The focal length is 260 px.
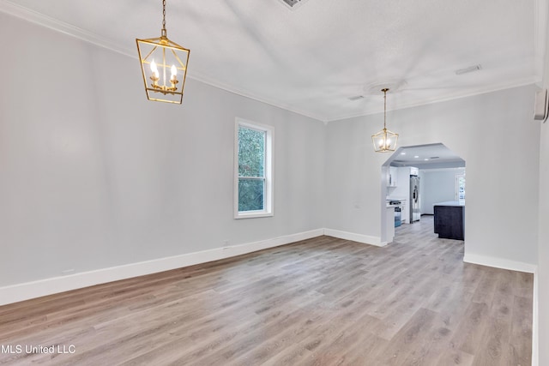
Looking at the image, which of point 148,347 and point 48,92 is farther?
point 48,92

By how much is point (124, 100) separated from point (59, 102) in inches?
27.3

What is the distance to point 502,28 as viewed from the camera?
2775 mm

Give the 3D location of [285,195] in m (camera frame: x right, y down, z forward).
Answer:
(0.24, 0.27, 5.76)

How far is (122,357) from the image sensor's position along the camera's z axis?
1.97 m

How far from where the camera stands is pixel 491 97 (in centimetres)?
439

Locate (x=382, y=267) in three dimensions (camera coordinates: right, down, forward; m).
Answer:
(1.79, 1.40, 4.27)

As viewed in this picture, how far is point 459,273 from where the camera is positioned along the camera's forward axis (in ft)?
13.1

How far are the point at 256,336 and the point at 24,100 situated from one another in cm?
348

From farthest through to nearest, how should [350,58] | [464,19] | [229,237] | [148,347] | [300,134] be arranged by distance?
[300,134] → [229,237] → [350,58] → [464,19] → [148,347]

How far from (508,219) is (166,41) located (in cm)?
545

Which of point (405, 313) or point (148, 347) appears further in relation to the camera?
point (405, 313)

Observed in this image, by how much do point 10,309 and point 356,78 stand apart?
525cm

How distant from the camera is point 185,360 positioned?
1.96 metres

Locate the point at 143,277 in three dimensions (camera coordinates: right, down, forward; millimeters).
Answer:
(-1826, 1317, 3584)

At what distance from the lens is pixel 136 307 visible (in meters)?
2.76

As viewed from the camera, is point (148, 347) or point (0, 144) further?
point (0, 144)

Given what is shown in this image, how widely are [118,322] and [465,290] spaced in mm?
4096

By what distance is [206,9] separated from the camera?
2578mm

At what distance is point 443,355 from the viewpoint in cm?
207

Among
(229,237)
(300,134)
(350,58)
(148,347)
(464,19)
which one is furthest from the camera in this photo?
(300,134)

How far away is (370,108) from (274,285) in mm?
4349

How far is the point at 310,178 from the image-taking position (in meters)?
6.38
